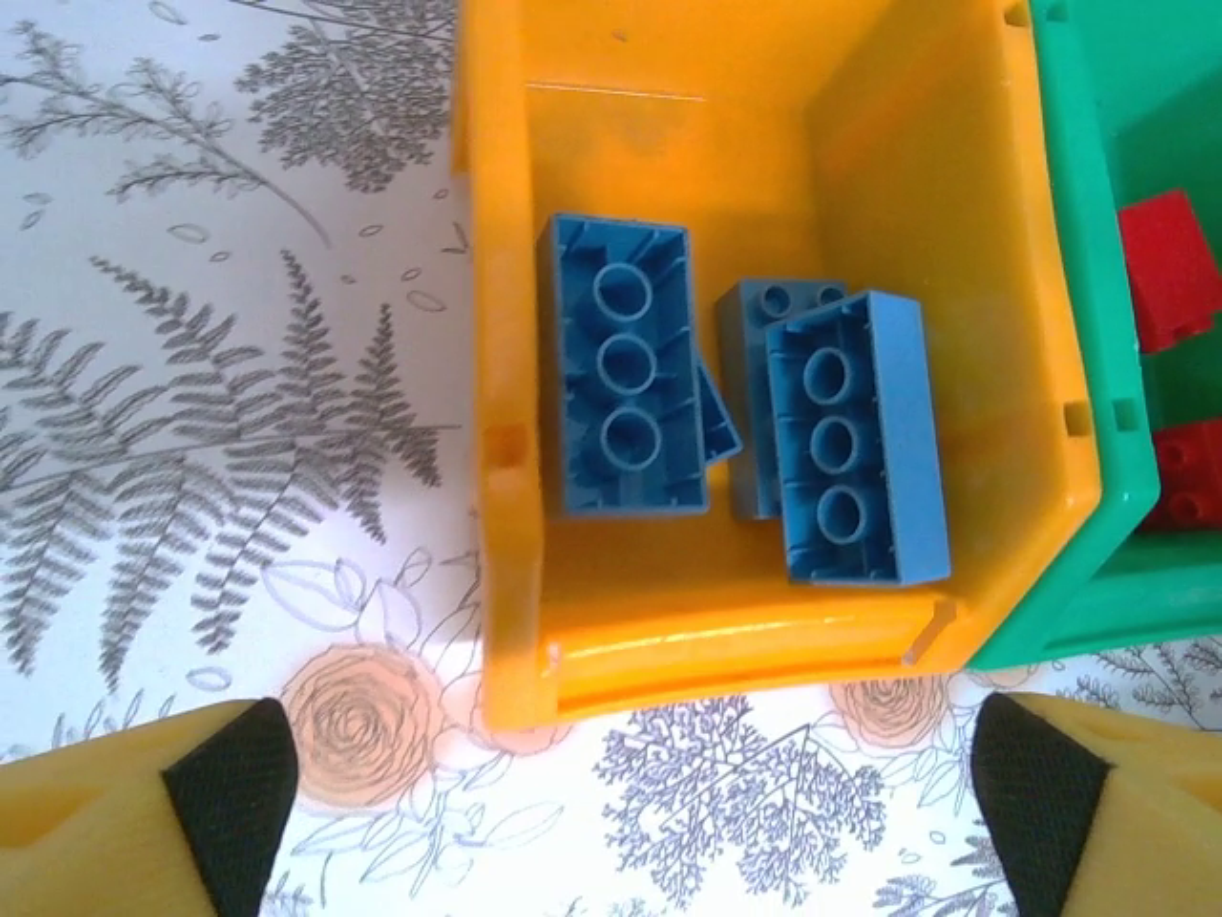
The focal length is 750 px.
Turning the picture 90 degrees anticlockwise into portrait, which half would hold the blue lego at (863,514), the top or bottom?
top

Using only one horizontal arrow key, which one, left or right, walks a crosshair from the upended blue brick at (621,276) onto the blue lego at (863,514)?
right

